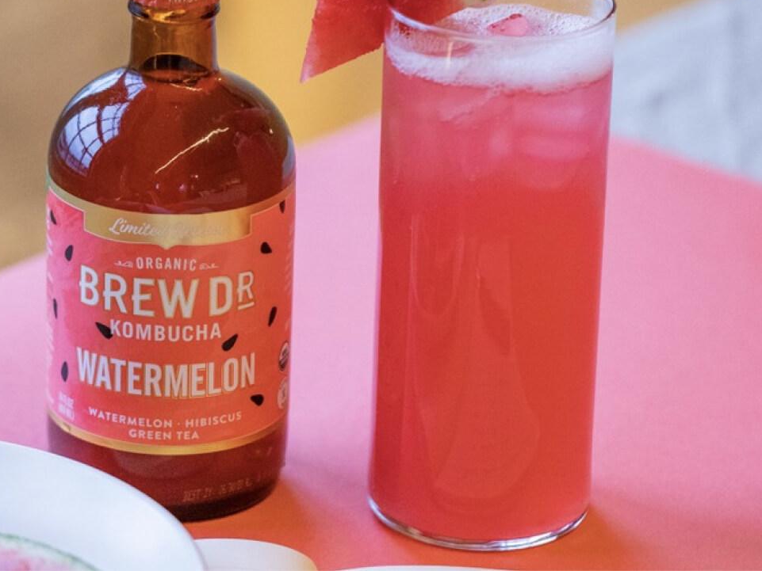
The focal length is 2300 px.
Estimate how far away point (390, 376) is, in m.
0.703
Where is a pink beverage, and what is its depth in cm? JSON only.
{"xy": [492, 267], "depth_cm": 67.5}
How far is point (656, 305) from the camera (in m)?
0.860
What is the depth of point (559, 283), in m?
0.682
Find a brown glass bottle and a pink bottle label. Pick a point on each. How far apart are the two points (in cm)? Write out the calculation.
Brown glass bottle: pixel (178, 171), depth ≈ 67.6 cm
Pink bottle label: pixel (168, 324), depth ≈ 68.4 cm
Offset in the image plane ≈ 4.5 cm
Depth offset = 68.4 - 67.6 = 0.8 cm
Total distance = √(offset in the image plane² + depth offset²) = √(4.5² + 0.8²) = 4.6 cm
